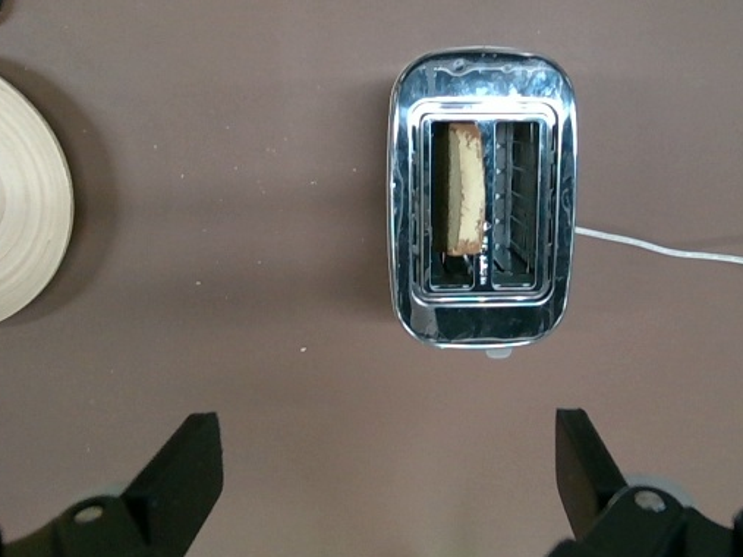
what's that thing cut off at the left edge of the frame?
It's a round, pale, wood-like disc with faint concentric rings, only partly in view.
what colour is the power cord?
The cord is white.
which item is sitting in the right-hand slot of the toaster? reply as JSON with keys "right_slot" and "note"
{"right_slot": "empty", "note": "Nothing is in the right-hand slot; the slice of bread is in the left one."}
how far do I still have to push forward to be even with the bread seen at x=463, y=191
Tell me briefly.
Still 26.1 centimetres.
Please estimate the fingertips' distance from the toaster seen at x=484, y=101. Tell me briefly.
32.3 centimetres away.
